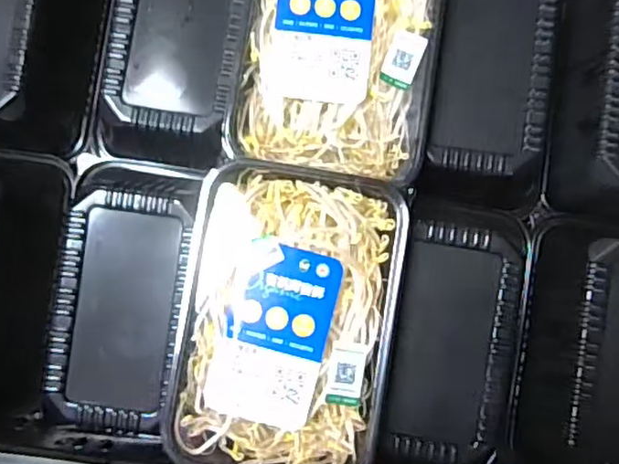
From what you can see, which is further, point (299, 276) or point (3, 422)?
point (3, 422)

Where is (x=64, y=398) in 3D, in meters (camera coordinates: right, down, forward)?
(-0.147, 0.099, 0.368)

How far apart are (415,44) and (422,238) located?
0.12 metres

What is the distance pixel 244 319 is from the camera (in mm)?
361

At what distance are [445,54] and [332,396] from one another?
228mm

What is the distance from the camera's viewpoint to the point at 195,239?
36.7 centimetres

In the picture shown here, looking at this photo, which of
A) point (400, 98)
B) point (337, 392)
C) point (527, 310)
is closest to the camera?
point (337, 392)

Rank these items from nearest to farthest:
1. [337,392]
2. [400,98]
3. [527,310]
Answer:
[337,392] → [400,98] → [527,310]

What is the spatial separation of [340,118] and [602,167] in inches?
6.78

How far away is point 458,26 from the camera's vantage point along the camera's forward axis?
407 millimetres

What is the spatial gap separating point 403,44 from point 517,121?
0.09 meters

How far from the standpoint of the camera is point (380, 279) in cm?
37.6

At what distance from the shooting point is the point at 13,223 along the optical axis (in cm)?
43.2

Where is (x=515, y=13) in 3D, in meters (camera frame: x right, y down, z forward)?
(0.132, -0.142, 0.408)

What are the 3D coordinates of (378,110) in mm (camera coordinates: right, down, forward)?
(44, -78, 401)

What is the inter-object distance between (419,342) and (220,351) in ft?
0.40

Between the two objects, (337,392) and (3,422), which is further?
(3,422)

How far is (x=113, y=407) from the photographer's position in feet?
1.21

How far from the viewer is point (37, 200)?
436 millimetres

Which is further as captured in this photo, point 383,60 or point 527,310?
point 527,310

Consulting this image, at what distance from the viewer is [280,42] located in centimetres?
38.7

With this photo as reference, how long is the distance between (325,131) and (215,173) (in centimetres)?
7.5

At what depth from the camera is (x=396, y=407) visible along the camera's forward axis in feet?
1.26
